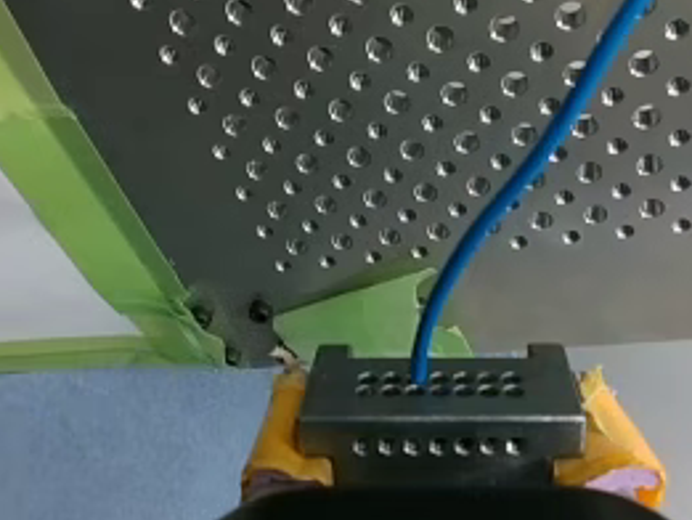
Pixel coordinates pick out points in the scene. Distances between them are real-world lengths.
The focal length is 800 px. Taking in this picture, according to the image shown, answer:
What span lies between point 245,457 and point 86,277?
16.0 cm

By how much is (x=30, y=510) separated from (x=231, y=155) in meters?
0.326

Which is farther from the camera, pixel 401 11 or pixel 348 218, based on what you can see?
pixel 348 218

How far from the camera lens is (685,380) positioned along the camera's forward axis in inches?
14.49

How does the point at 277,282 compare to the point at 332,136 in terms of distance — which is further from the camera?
the point at 277,282

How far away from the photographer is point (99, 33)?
277mm

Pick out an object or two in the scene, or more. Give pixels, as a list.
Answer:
- blue cable [536, 149]

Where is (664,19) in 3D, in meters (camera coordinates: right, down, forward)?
(0.095, -0.072, 0.234)

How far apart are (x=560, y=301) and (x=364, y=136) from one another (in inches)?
4.41

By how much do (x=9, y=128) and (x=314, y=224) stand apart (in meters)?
0.118

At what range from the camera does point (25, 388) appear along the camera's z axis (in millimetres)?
462

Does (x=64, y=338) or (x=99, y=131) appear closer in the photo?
(x=99, y=131)

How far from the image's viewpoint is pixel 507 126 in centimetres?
27.1

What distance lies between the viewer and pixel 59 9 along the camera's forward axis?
0.896 ft

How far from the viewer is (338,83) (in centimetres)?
27.2

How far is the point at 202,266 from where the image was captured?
0.353 metres

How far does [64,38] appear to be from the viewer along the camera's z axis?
28.1 centimetres

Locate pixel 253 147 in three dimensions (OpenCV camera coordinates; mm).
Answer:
(-34, -41, 299)
